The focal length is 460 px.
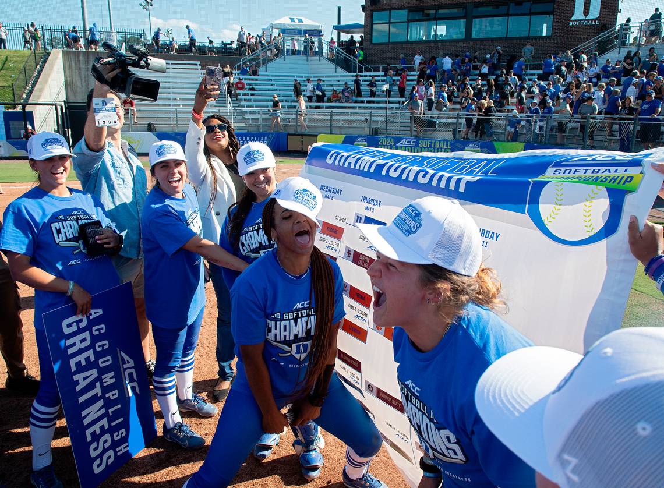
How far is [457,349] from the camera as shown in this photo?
1716 mm

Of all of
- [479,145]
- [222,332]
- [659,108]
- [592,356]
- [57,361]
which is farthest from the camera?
[479,145]

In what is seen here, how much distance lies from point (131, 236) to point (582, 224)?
3.20 m

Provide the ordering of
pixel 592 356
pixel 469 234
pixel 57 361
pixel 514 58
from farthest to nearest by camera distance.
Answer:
pixel 514 58 → pixel 57 361 → pixel 469 234 → pixel 592 356

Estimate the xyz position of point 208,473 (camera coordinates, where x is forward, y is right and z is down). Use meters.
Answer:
(2.34, -0.63, 1.17)

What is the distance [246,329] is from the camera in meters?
2.41

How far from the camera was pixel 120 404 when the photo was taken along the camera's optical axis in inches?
124

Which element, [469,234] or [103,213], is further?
[103,213]

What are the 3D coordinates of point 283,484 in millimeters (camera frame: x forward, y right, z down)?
(3078, -325, 1611)

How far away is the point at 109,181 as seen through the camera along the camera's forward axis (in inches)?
141

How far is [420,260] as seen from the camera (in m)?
1.71

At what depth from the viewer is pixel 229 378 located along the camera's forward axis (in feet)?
13.6

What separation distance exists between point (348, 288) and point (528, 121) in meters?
14.8

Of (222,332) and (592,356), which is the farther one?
(222,332)

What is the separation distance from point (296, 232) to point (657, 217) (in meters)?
9.53

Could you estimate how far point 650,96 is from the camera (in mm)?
13961

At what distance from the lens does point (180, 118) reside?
78.9 ft

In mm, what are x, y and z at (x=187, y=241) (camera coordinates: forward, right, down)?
(3129, -984, -14)

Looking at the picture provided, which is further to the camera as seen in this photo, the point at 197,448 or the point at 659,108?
the point at 659,108

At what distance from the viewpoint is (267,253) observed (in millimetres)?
2576

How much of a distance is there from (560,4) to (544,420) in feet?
108

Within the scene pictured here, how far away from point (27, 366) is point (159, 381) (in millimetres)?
1948

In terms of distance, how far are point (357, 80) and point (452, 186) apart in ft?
87.4
